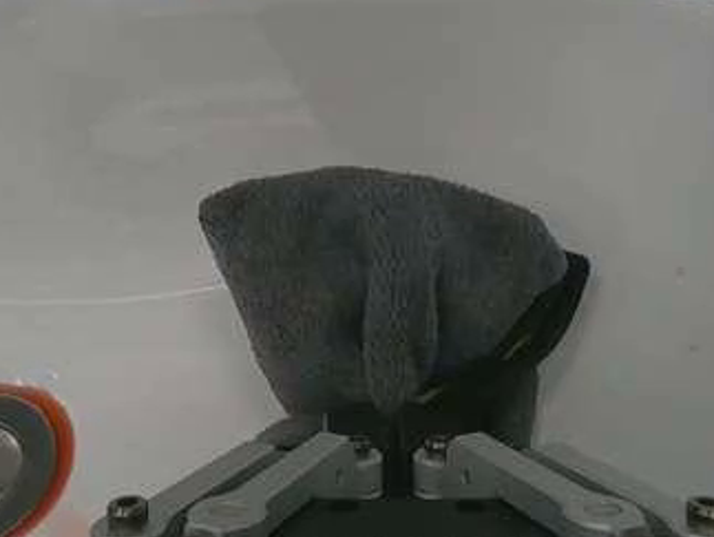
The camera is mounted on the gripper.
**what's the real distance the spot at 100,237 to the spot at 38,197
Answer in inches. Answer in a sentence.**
That's roughly 1.0 inches.

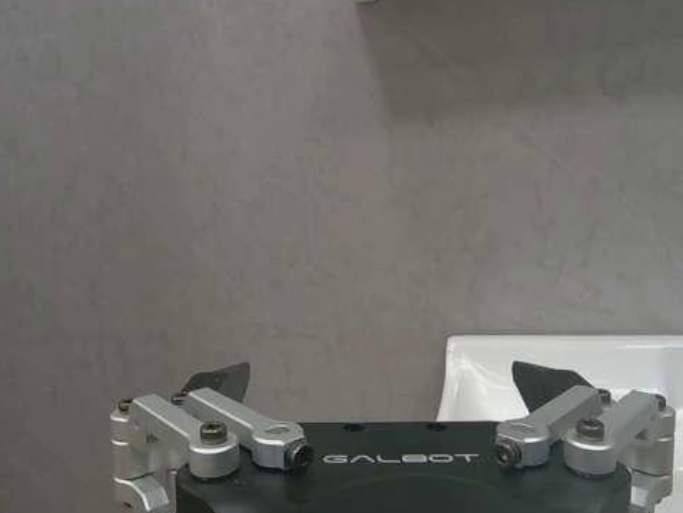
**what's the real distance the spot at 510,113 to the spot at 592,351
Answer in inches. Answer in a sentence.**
That's roughly 9.9 inches.

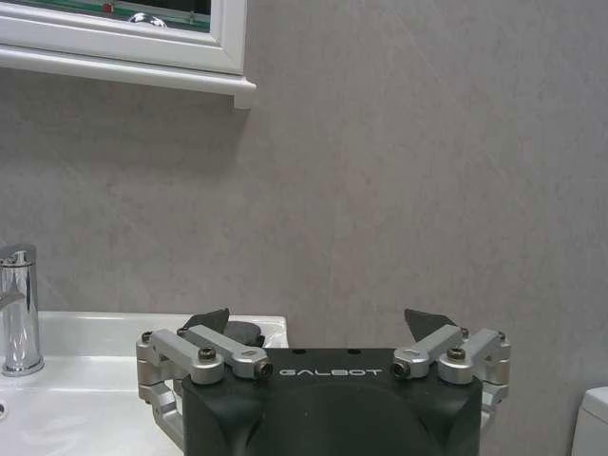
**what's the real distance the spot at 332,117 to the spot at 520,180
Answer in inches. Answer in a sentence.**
That's roughly 16.3 inches.

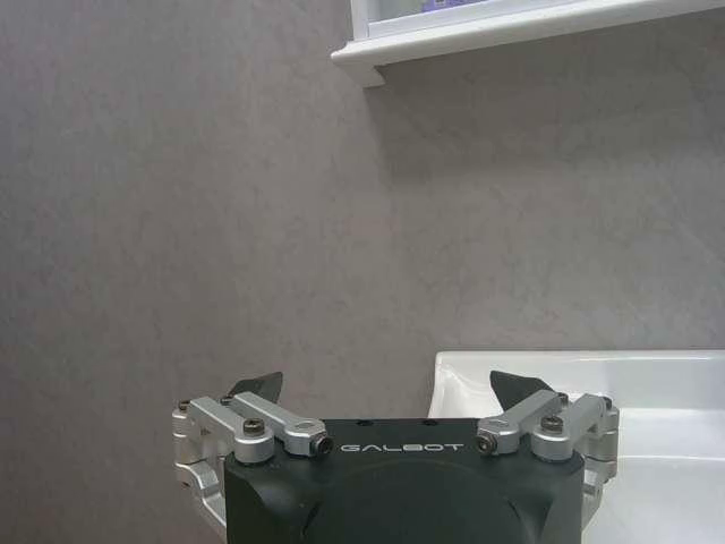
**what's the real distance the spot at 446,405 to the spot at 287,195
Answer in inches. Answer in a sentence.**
That's roughly 13.9 inches.

